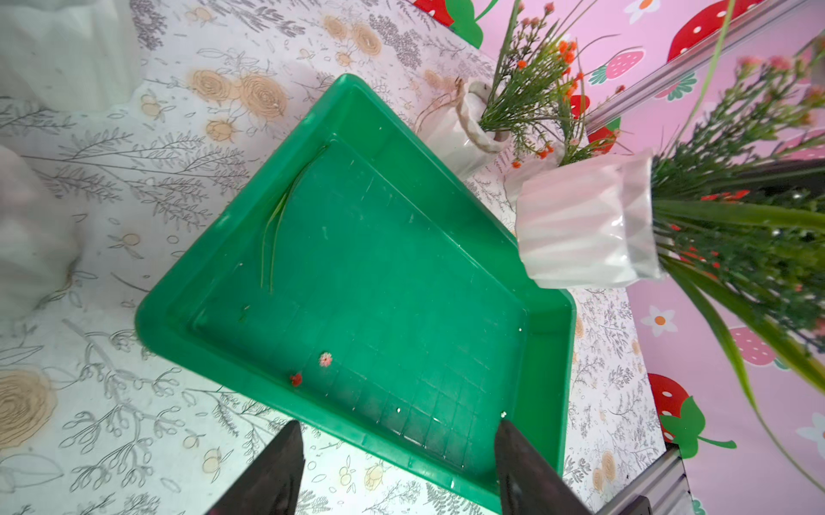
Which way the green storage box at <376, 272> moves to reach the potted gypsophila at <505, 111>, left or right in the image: right.
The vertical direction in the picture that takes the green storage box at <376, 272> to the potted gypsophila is up.
